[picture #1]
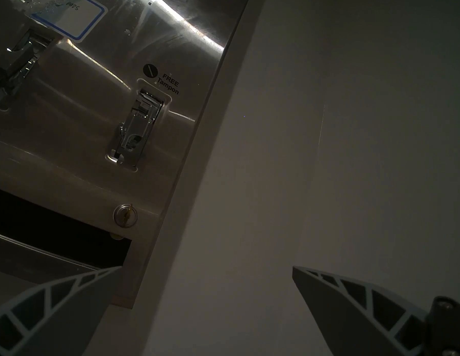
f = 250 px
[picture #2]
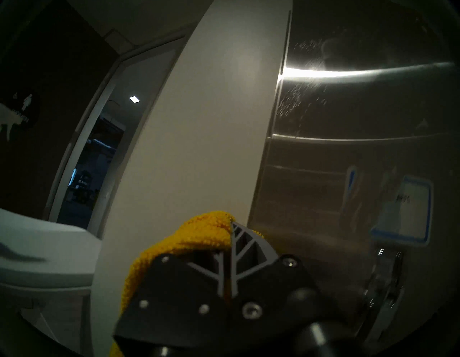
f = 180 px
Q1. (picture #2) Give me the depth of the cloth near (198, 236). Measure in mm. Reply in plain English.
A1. Seen from the camera, the cloth near (198, 236) lies at a depth of 83 mm.

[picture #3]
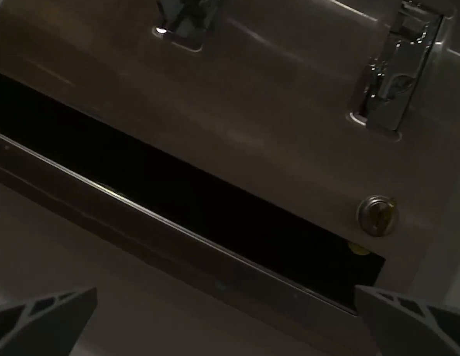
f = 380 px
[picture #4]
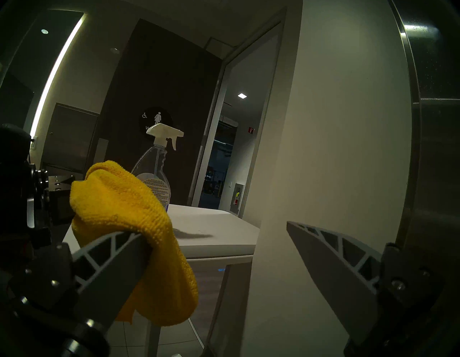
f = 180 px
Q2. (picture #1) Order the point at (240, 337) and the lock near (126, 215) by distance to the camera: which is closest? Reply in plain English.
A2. Comparing the point at (240, 337) and the lock near (126, 215), the smaller distance from the camera belongs to the lock near (126, 215).

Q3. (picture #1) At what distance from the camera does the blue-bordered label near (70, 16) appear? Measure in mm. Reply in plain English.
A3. The z-distance from the camera to the blue-bordered label near (70, 16) is 219 mm.

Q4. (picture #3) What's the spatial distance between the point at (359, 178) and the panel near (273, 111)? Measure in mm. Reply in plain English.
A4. A straight line from the point at (359, 178) to the panel near (273, 111) would be 61 mm long.

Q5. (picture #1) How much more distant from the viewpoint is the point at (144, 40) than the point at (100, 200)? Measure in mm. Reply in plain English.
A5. The camera's distance to the point at (144, 40) is greater than its distance to the point at (100, 200) by 49 mm.

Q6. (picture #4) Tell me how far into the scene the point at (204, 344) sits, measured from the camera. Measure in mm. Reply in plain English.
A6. In camera coordinates, the point at (204, 344) has a depth of 1067 mm.

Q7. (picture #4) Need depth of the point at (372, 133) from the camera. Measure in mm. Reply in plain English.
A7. From the lens, the point at (372, 133) is about 255 mm away.

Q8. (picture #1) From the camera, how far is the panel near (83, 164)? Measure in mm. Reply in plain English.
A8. The panel near (83, 164) sits 209 mm from the camera.

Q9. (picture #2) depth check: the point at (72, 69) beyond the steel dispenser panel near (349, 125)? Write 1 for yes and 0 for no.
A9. 1

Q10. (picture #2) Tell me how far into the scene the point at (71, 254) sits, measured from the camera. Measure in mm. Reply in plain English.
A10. Seen from the camera, the point at (71, 254) lies at a depth of 386 mm.

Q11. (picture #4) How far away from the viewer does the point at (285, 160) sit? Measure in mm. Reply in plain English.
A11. The camera is separated from the point at (285, 160) by 419 mm.

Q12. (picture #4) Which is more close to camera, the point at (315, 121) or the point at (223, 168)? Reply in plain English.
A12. From the camera's viewpoint, the closer of the point at (315, 121) and the point at (223, 168) is the point at (315, 121).

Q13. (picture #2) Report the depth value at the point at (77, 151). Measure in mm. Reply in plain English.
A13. The z-distance from the camera to the point at (77, 151) is 1295 mm.

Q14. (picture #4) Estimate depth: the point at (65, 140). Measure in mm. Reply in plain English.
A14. By my estimate, the point at (65, 140) is 1281 mm from the camera.

